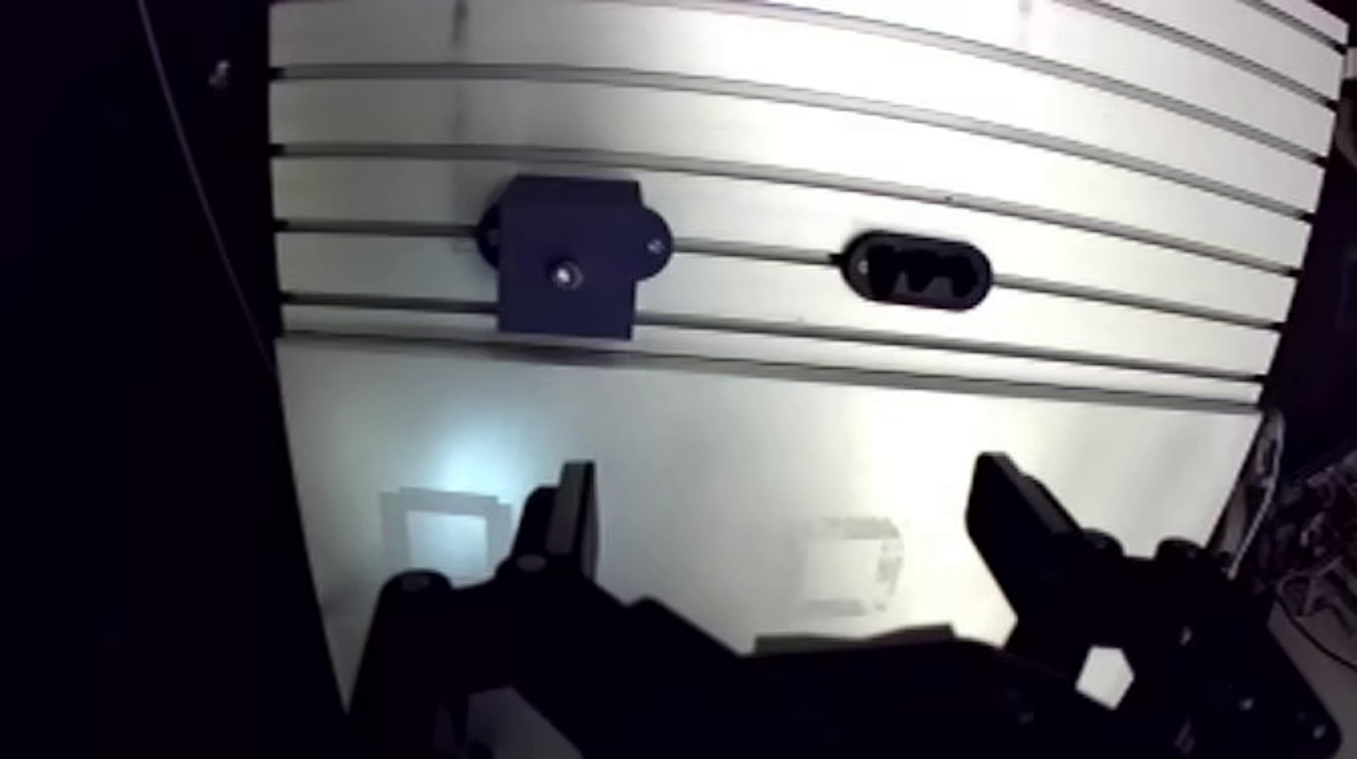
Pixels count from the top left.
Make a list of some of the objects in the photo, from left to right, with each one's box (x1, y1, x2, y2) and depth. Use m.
- dark blue square block: [479, 176, 672, 339], 0.402 m
- black oval plastic part: [838, 232, 994, 311], 0.465 m

